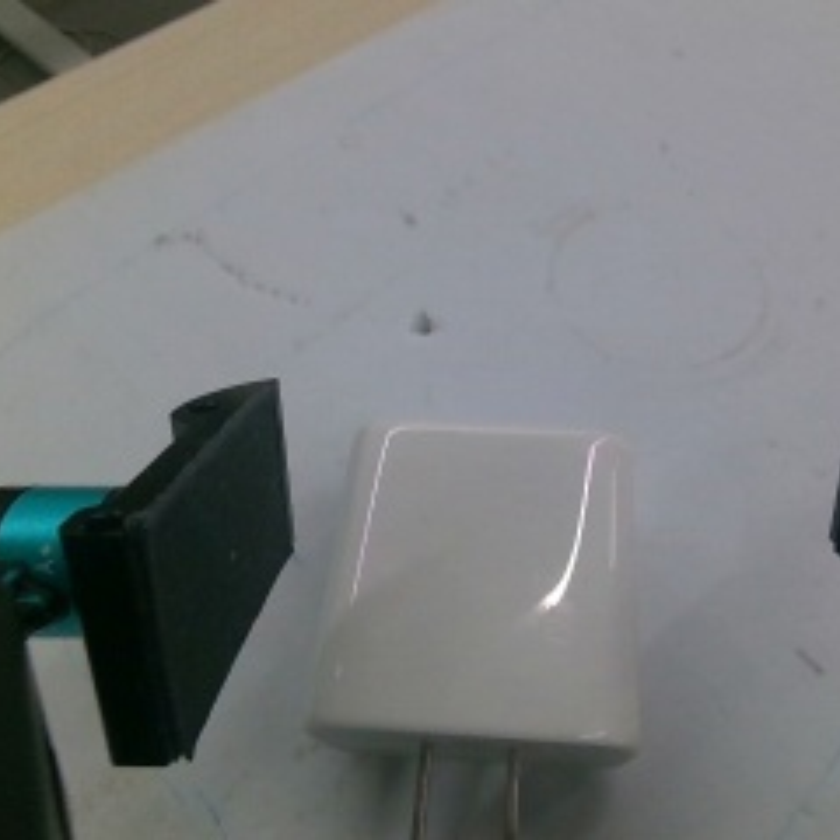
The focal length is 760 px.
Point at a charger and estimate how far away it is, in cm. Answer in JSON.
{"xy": [477, 628], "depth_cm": 10.8}
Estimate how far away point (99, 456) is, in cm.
15.2
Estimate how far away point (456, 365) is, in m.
0.164
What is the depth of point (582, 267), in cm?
17.8
